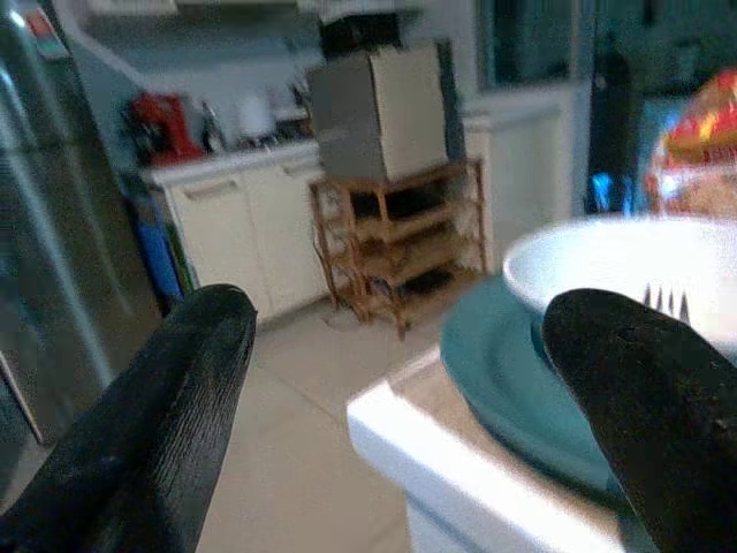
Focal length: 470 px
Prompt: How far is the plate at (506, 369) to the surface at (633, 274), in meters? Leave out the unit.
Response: 0.108

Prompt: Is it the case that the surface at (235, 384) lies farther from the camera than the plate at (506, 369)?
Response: no

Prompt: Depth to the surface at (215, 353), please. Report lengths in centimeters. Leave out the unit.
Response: 8.0

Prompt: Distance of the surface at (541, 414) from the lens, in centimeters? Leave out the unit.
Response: 23.5

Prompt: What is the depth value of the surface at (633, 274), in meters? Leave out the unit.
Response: 0.296

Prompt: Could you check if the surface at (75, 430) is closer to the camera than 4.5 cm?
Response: no

